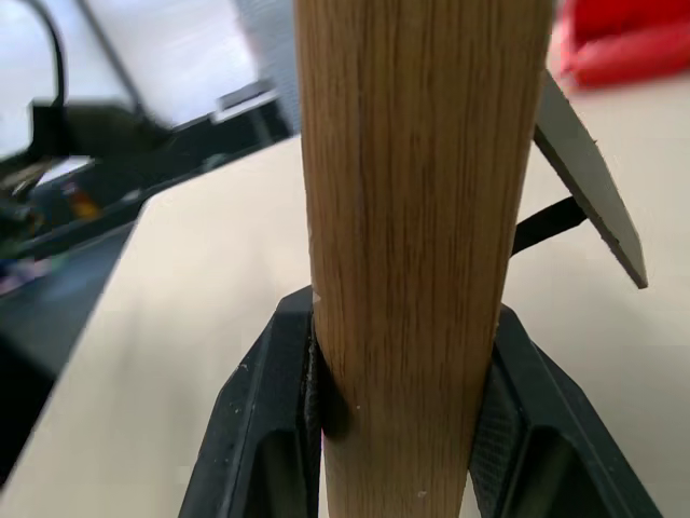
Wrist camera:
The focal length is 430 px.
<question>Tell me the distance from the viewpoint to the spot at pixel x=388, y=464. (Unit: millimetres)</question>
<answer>~75 mm</answer>
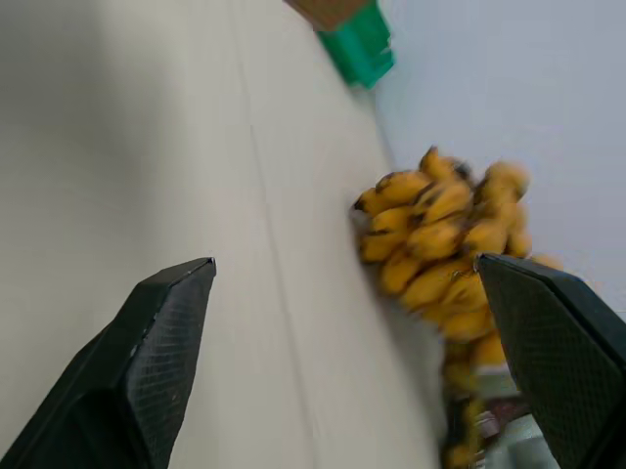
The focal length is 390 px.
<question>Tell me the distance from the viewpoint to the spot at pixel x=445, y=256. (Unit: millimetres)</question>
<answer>~333 mm</answer>
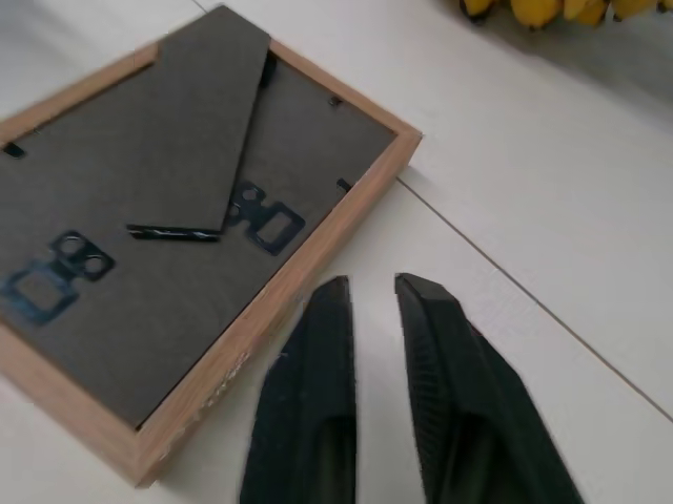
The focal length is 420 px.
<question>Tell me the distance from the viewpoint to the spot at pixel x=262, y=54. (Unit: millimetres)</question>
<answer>~184 mm</answer>
